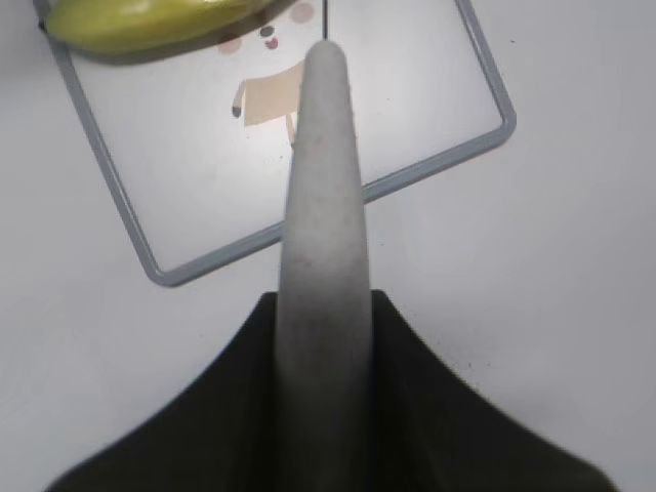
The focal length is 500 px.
How far back from the lens is point [297, 302], in millimeters?
90 mm
Estimate the real-world distance between point [628, 407] and point [297, 302]. (Unit: millimeters)
271 mm
Would you say point [526, 192] is behind point [209, 439], depth-wise, from the camera's view? (Y/N)
Y
distance from point [398, 76] to point [371, 460], in millimeters?
224 mm
From where this photo was taken, how far away is point [398, 76], in millimeters?
272 mm
Tell me the distance between the camera and point [371, 460]. (Unit: millimeters)
87 mm
Tell me how far into the scene point [628, 407] sits, measured from the camera. (Unit: millimeters)
282 mm
